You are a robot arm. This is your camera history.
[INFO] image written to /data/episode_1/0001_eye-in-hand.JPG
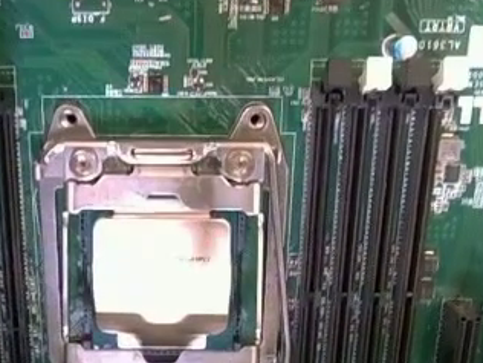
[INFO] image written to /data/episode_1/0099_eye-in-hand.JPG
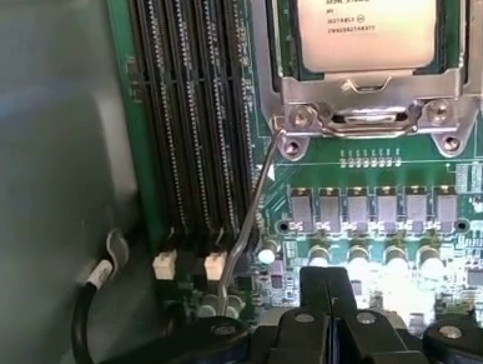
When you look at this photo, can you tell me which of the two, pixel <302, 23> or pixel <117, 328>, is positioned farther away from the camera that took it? Out of pixel <302, 23> and pixel <117, 328>, the one further from the camera is pixel <117, 328>.
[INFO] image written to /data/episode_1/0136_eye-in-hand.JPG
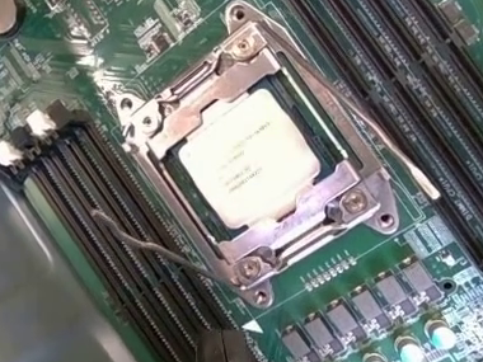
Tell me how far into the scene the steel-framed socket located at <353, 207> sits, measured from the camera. The steel-framed socket located at <353, 207> appears at a camera distance of 18.5 cm.
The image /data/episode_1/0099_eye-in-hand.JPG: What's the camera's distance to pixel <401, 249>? The camera depth at pixel <401, 249> is 18.2 cm.
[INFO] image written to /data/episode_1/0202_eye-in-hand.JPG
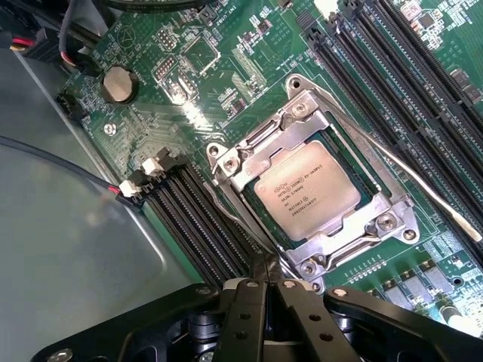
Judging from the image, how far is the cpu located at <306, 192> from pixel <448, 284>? A straight line from the cpu located at <306, 192> to pixel <448, 284> would be 8.2 cm long.
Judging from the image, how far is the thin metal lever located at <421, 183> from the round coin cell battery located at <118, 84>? The distance of the thin metal lever located at <421, 183> from the round coin cell battery located at <118, 84> is about 17.0 cm.
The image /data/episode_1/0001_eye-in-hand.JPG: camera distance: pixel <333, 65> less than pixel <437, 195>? yes
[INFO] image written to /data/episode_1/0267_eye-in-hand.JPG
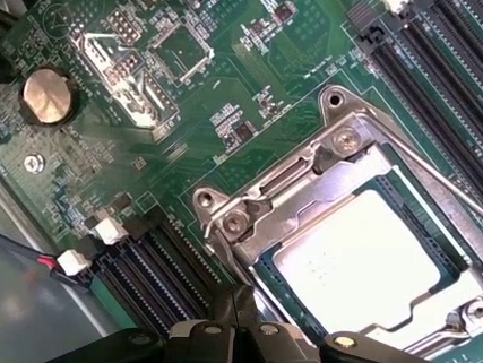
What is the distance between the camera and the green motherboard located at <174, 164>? The green motherboard located at <174, 164> appears at a camera distance of 16.1 cm.
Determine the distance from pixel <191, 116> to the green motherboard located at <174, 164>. Between pixel <191, 116> and the green motherboard located at <174, 164>, the distance is 1.8 cm.
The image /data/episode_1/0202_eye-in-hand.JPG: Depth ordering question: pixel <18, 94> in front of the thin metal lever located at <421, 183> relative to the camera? no
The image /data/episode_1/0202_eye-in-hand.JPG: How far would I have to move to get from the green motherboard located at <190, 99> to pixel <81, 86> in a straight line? The direct distance between the green motherboard located at <190, 99> and pixel <81, 86> works out to 7.5 cm.
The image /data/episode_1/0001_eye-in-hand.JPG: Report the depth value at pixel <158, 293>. In camera coordinates, pixel <158, 293> has a depth of 18.4 cm.
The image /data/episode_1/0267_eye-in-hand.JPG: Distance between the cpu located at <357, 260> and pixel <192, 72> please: The cpu located at <357, 260> and pixel <192, 72> sit about 8.4 cm from each other.
